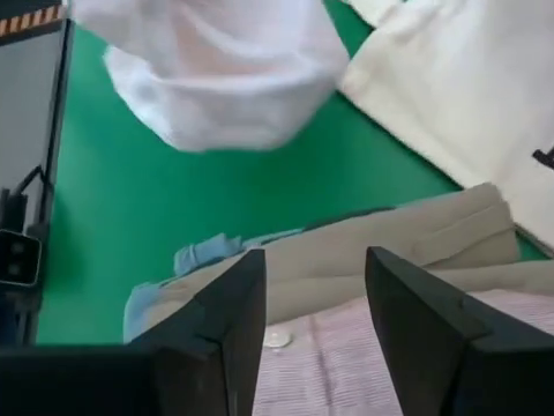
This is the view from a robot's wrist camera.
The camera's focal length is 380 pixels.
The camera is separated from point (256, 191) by 12.7 inches.
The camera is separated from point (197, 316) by 2.6 inches.
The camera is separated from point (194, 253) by 11.2 inches.
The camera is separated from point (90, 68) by 16.2 inches.
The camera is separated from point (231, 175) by 13.1 inches.
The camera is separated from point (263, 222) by 12.3 inches.
